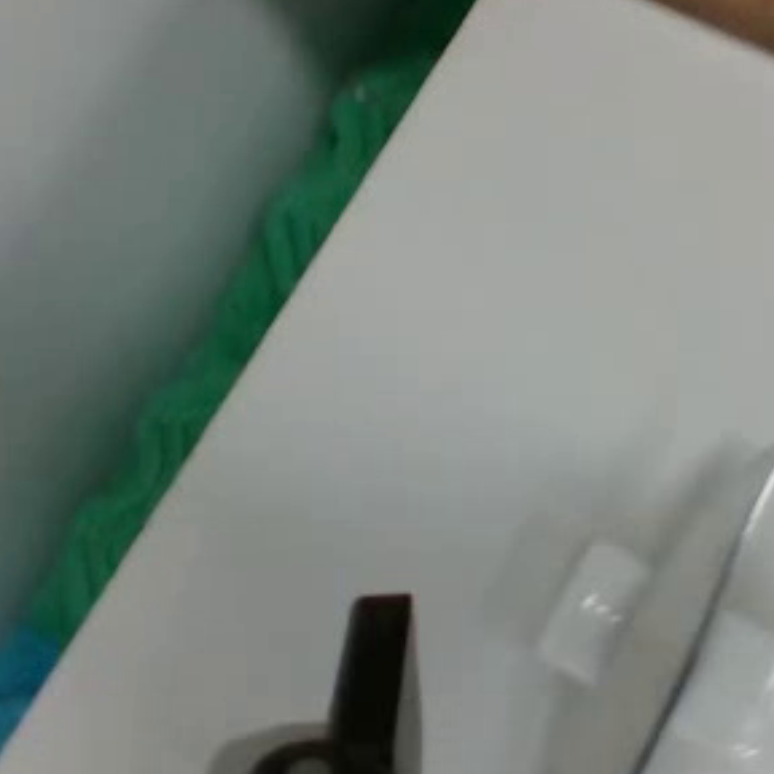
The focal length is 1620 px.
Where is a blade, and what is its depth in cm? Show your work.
Pixel: (603, 740)
Endpoints: (633, 613), (701, 647)
Apparent size = sqrt((701 - 633)^2 + (647 - 613)^2) = 76 px
Actual size ≈ 1.8 cm
Depth = focal length * actual size / apparent size = 1620 * 1.8 / 76 = 38.4 cm
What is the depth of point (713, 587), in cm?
38.7
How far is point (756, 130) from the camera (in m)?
0.415
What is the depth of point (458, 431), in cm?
40.8
